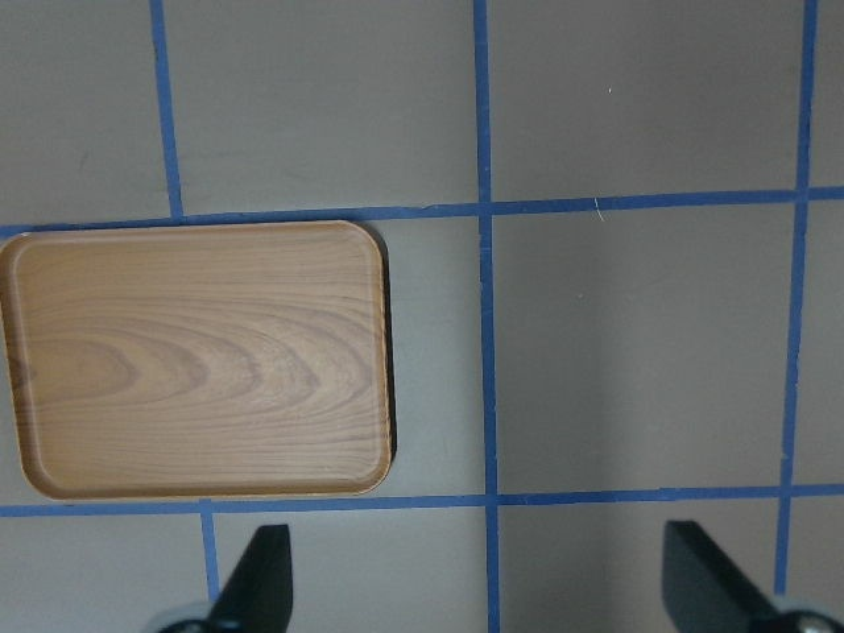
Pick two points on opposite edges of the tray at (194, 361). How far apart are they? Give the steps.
Physical size ≈ 31.3 cm
Edge pixels: (9, 369), (386, 355)
Apparent size = √((386 - 9)² + (369 - 355)²) = 377 px
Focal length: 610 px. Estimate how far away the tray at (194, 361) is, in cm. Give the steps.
Depth = focal length · physical size / apparent size = 610 · 31.3 / 377 = 50.6 cm
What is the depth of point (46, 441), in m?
0.515
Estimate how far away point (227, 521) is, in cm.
52.3
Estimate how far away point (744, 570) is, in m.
0.518
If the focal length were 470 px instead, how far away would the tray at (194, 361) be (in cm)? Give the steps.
Depth = focal length · physical size / apparent size = 470 · 31.3 / 377 = 39.0 cm
